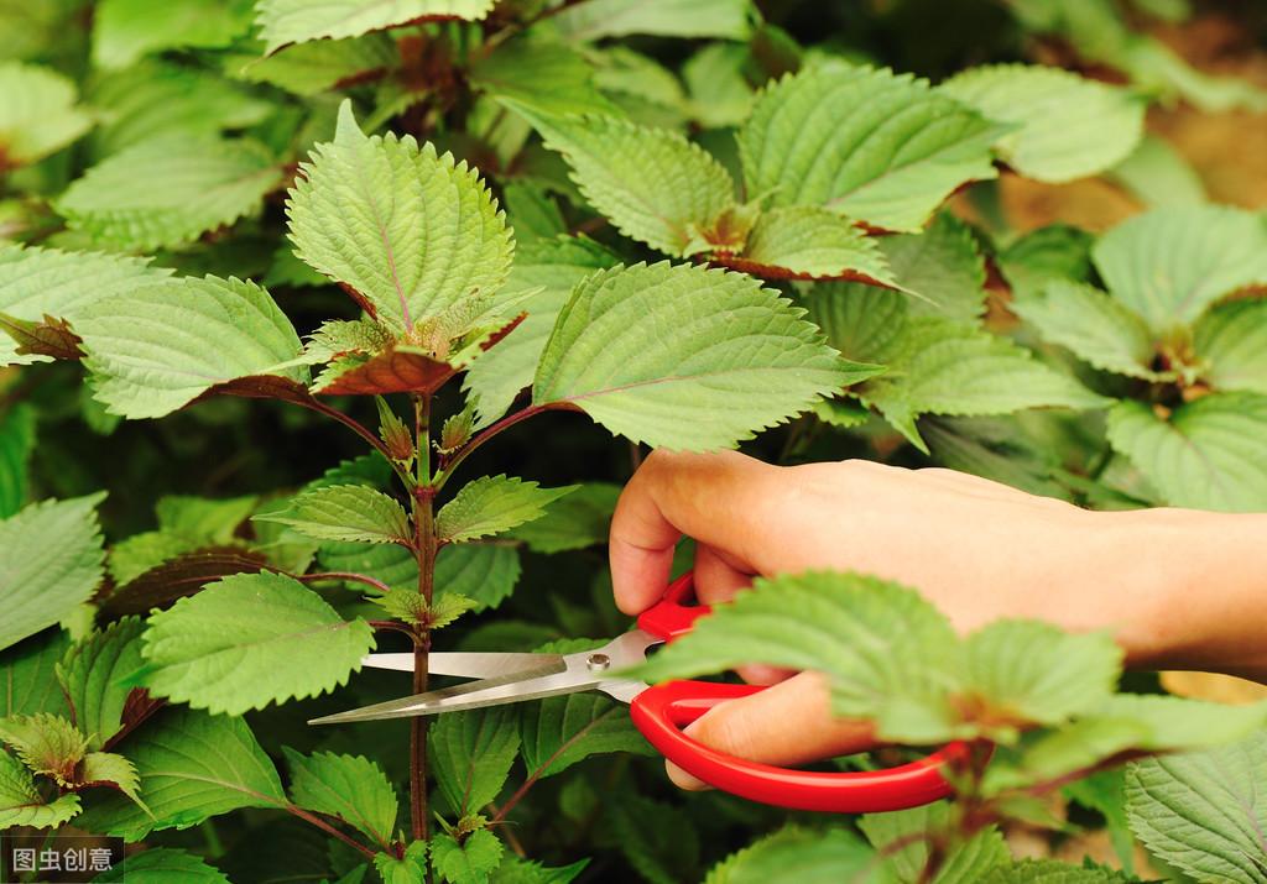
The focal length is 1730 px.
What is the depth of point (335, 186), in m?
0.485
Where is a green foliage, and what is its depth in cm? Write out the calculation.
Location: (251, 644)
Opposite edges: (142, 655), (373, 634)
Apparent span = √((373 − 142)² + (655 − 634)²) = 232 px
Real span ≈ 6.1 cm
Distance = focal length × real span / apparent span = 1730 × 6.1 / 232 = 45.5 cm
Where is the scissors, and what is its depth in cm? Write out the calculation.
Location: (663, 714)
Opposite edges: (369, 658), (947, 789)
Apparent span = √((947 − 369)² + (789 − 658)²) = 593 px
Real span ≈ 16.8 cm
Distance = focal length × real span / apparent span = 1730 × 16.8 / 593 = 49.0 cm
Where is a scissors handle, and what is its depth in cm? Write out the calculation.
Location: (754, 775)
Opposite edges: (652, 686), (929, 803)
Apparent span = √((929 − 652)² + (803 − 686)²) = 301 px
Real span ≈ 7.9 cm
Distance = focal length × real span / apparent span = 1730 × 7.9 / 301 = 45.4 cm
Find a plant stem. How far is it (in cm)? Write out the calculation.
Location: (425, 587)
Opposite edges: (417, 838), (425, 395)
Apparent span = √((425 − 417)² + (838 − 395)²) = 443 px
Real span ≈ 12.5 cm
Distance = focal length × real span / apparent span = 1730 × 12.5 / 443 = 48.8 cm
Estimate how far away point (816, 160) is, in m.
0.593
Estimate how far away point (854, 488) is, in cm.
48.1
